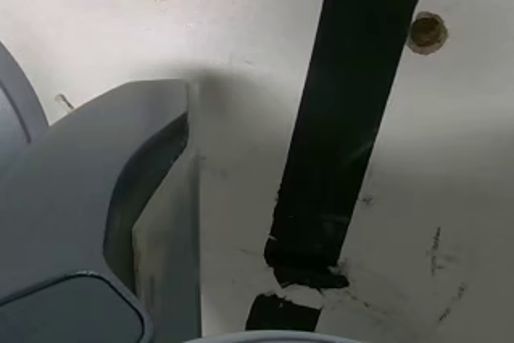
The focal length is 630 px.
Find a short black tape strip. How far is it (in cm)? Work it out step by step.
Pixel: (344, 116)
Endpoints: (295, 122), (374, 142)
Size in pixels = sqrt((374 - 295)^2 + (142 - 122)^2) = 81 px
True size ≈ 1.9 cm
Depth = focal length * true size / size in pixels = 630 * 1.9 / 81 = 14.8 cm
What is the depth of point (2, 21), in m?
0.159
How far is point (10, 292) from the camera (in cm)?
7.5
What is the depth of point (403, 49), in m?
0.136
